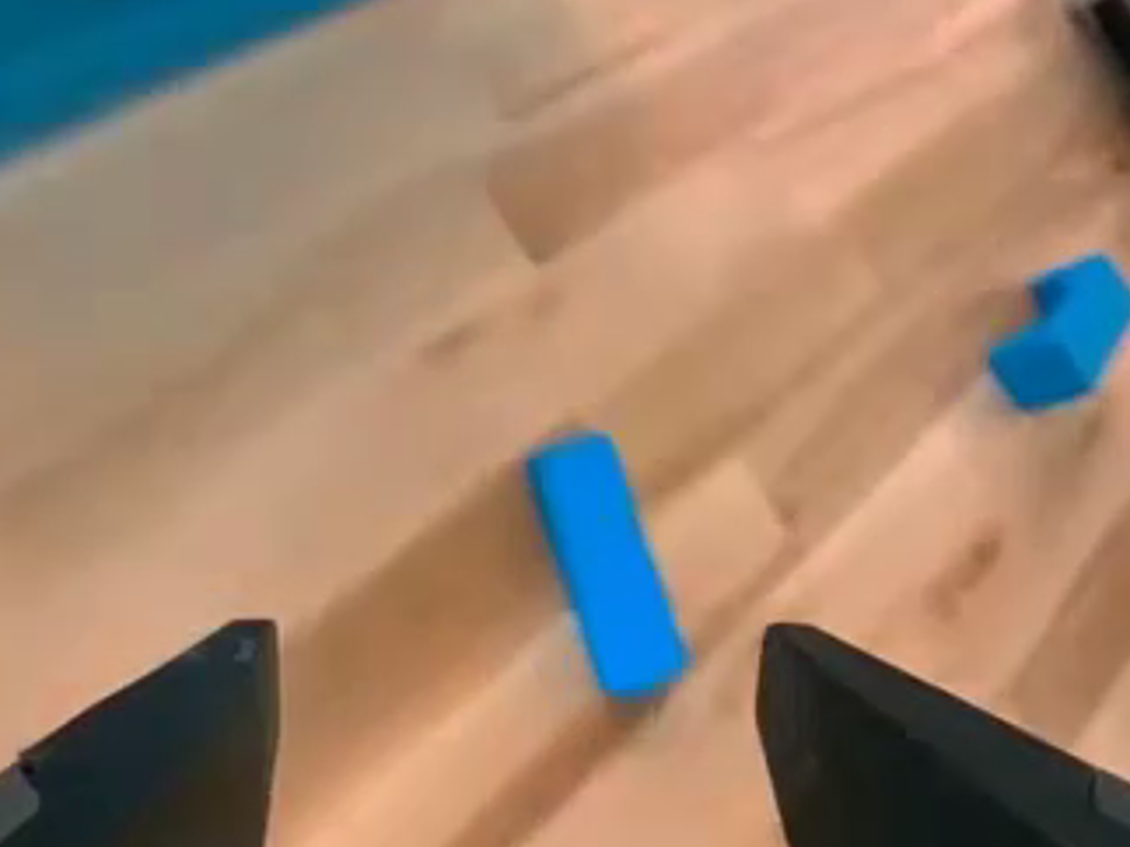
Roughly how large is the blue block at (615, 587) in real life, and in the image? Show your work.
True size ≈ 7.9 cm
Endpoints: (563, 439), (653, 693)
Size in pixels = √((653 − 563)² + (693 − 439)²) = 269 px
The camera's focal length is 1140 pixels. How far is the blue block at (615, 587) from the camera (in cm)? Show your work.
Depth = focal length × true size ÷ size in pixels = 1140 × 7.9 ÷ 269 = 33.5 cm
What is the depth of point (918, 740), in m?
0.08
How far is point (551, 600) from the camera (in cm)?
33.8
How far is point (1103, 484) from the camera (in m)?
0.47
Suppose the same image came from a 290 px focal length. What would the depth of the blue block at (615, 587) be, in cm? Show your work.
Depth = focal length × true size ÷ size in pixels = 290 × 7.9 ÷ 269 = 8.5 cm
